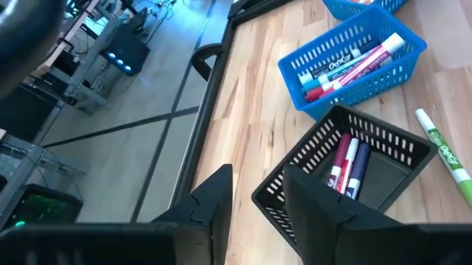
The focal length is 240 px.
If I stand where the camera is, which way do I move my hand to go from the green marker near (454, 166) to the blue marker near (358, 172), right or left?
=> Left
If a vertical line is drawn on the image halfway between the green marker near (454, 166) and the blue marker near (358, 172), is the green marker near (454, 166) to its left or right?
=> Right
